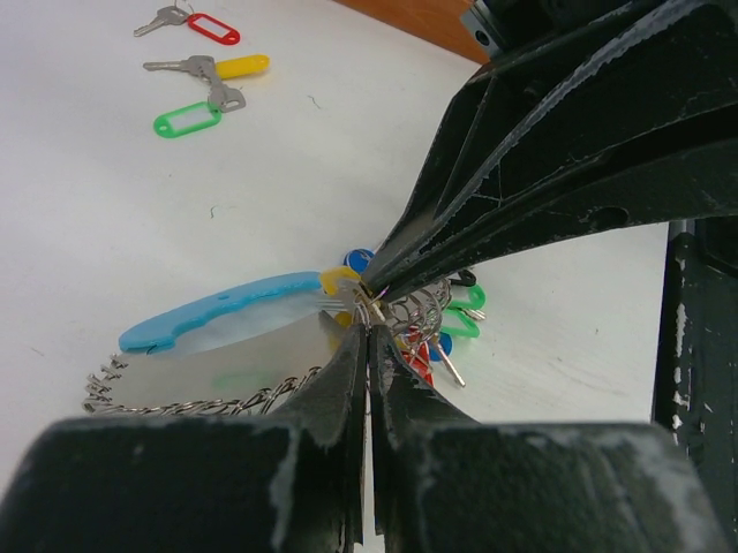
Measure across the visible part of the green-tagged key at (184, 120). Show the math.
Real span ≈ 4.5 cm
Opposite edges: (155, 130), (215, 110)
Span in the image = √((215 − 155)² + (130 − 110)²) = 63 px
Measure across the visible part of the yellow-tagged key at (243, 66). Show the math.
Real span ≈ 4.1 cm
Opposite edges: (217, 71), (269, 62)
Span in the image = √((269 − 217)² + (71 − 62)²) = 53 px
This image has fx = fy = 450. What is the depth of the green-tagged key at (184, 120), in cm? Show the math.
Depth = focal length × real span ÷ span in the image = 450 × 4.5 ÷ 63 = 32.1 cm
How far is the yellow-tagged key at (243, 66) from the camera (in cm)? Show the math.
Depth = focal length × real span ÷ span in the image = 450 × 4.1 ÷ 53 = 34.8 cm
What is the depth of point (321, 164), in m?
0.33
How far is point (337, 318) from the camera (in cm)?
18.8
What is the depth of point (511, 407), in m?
0.26
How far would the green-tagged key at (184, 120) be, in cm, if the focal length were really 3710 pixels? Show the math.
Depth = focal length × real span ÷ span in the image = 3710 × 4.5 ÷ 63 = 265.0 cm
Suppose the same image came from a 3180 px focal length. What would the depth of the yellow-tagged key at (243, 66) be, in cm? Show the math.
Depth = focal length × real span ÷ span in the image = 3180 × 4.1 ÷ 53 = 246.0 cm
